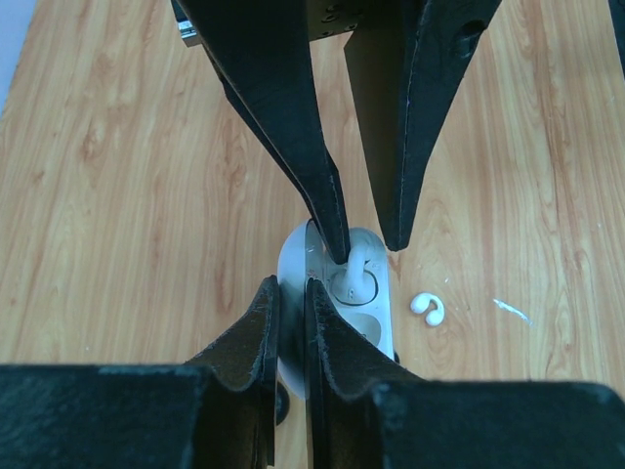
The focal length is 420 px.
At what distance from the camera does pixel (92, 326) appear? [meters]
Approximately 0.414 m.
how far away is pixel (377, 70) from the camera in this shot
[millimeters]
Approximately 125 mm.
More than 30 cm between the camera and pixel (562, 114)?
Yes.
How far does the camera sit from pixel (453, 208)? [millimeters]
Approximately 380 mm.
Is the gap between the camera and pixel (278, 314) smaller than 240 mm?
Yes.
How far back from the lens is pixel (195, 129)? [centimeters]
Approximately 46.5 cm.
